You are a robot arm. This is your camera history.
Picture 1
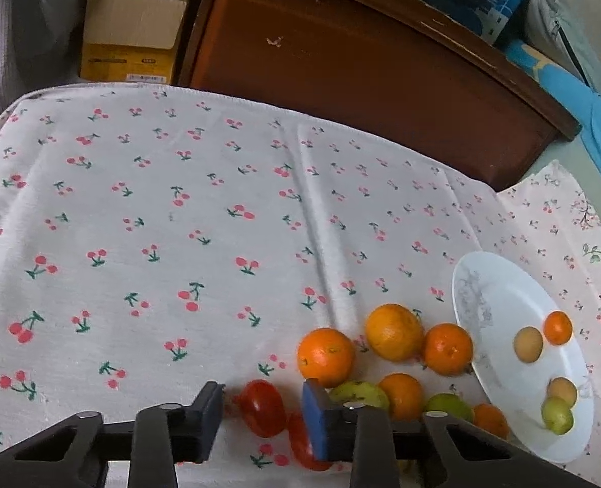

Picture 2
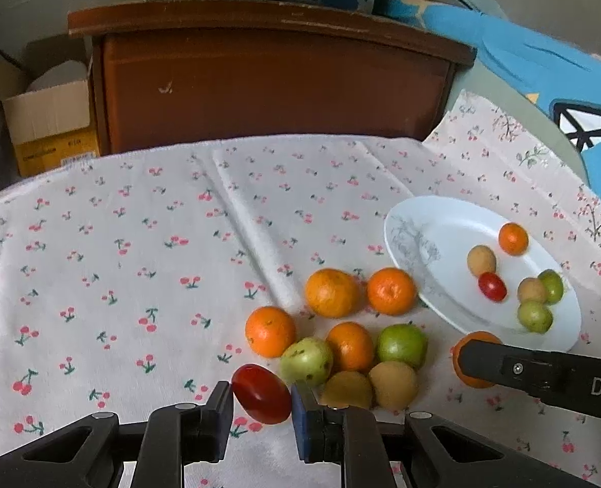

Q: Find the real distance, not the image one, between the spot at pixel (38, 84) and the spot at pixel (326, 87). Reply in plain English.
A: The direct distance between the spot at pixel (38, 84) and the spot at pixel (326, 87) works out to 50.4 centimetres.
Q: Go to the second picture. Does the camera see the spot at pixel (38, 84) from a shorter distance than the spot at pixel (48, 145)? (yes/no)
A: No.
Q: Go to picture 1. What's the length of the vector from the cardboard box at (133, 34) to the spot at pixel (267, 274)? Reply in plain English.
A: The distance from the cardboard box at (133, 34) to the spot at pixel (267, 274) is 37.6 centimetres.
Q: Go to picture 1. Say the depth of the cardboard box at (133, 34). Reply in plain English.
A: Measured from the camera, the cardboard box at (133, 34) is 38.9 centimetres away.
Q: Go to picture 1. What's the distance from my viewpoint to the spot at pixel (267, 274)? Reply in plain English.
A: Relative to the camera, the spot at pixel (267, 274) sits at a depth of 22.6 centimetres.
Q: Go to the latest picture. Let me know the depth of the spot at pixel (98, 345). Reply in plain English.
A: Measured from the camera, the spot at pixel (98, 345) is 19.8 centimetres away.
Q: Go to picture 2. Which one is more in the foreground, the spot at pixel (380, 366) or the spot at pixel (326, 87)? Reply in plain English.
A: Comparing the spot at pixel (380, 366) with the spot at pixel (326, 87), the nearer to the camera is the spot at pixel (380, 366).
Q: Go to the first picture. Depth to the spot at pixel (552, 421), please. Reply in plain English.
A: The spot at pixel (552, 421) has a depth from the camera of 22.4 centimetres.
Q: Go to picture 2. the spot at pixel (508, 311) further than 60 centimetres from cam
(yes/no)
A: No.
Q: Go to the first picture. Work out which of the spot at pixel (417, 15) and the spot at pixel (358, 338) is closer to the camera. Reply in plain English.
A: In the comparison between the spot at pixel (417, 15) and the spot at pixel (358, 338), the closer to the camera is the spot at pixel (358, 338).
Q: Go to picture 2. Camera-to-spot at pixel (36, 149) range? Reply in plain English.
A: Looking through the camera, the spot at pixel (36, 149) is about 44.0 centimetres away.
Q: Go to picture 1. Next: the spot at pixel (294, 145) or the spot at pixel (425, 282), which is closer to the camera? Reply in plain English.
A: Of the spot at pixel (294, 145) and the spot at pixel (425, 282), nearest the camera position is the spot at pixel (425, 282).
